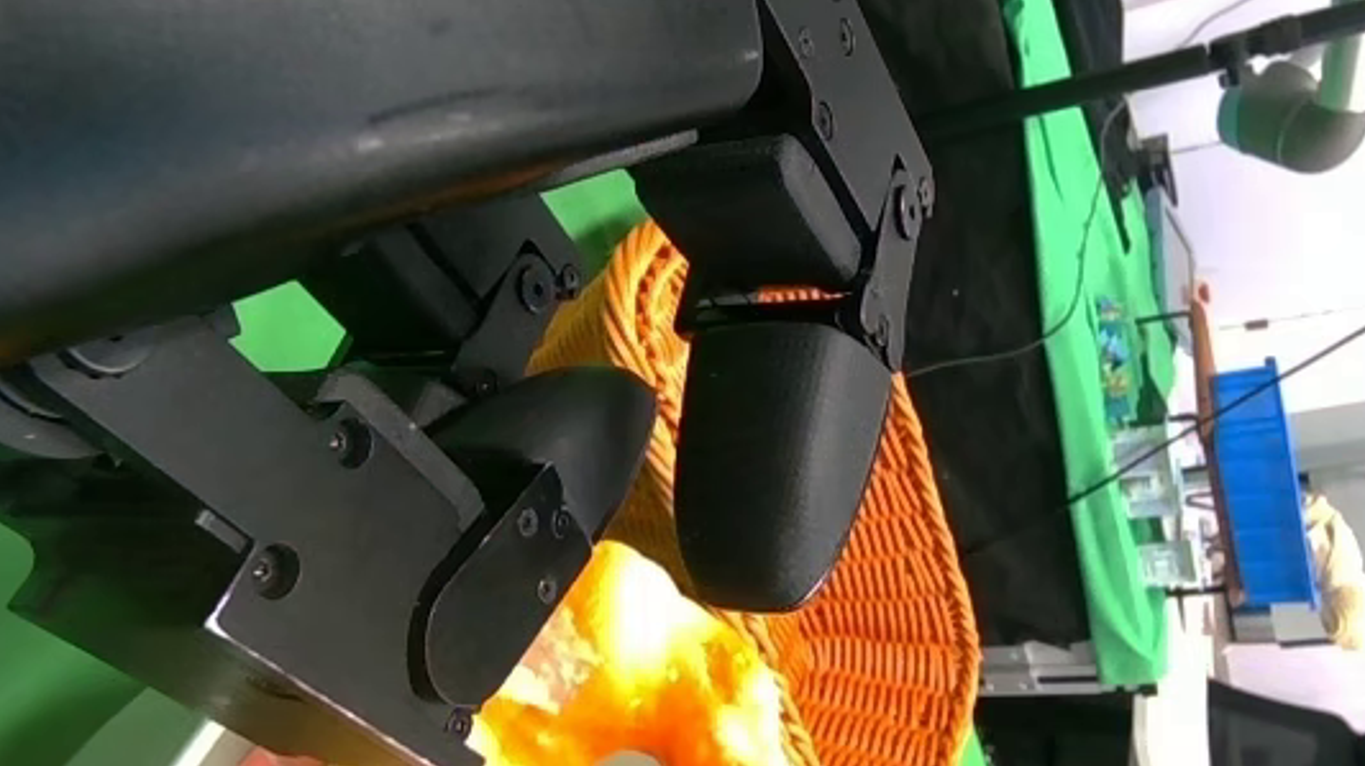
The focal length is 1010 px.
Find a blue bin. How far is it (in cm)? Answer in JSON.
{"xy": [1256, 429], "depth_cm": 107.0}
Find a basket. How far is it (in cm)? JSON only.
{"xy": [874, 659], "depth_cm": 51.2}
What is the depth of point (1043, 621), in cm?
110.6
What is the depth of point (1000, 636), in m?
1.136
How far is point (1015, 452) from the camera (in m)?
1.017
